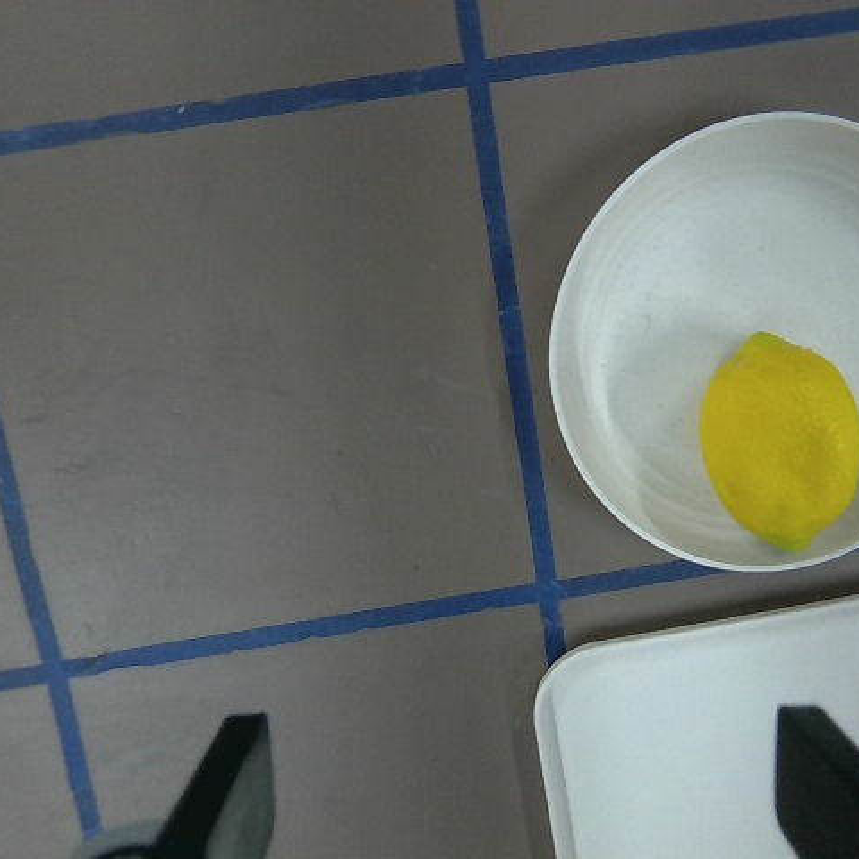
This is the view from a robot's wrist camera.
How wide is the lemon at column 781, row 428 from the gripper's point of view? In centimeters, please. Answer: 7.4
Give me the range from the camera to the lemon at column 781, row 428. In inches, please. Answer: 13.1
